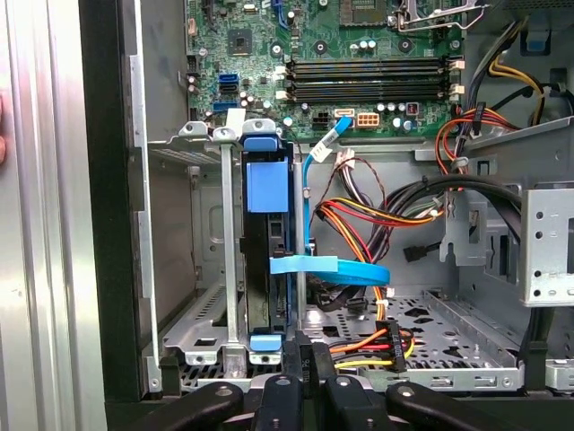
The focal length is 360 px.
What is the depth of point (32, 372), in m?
0.362
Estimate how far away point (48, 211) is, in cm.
35.1
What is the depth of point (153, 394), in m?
0.183
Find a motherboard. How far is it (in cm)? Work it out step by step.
Pixel: (308, 63)
Edges: (187, 71), (456, 71)
Apparent size = 456 − 187 = 269 px
True size ≈ 23.4 cm
Distance = focal length × true size / apparent size = 360 × 23.4 / 269 = 31.3 cm
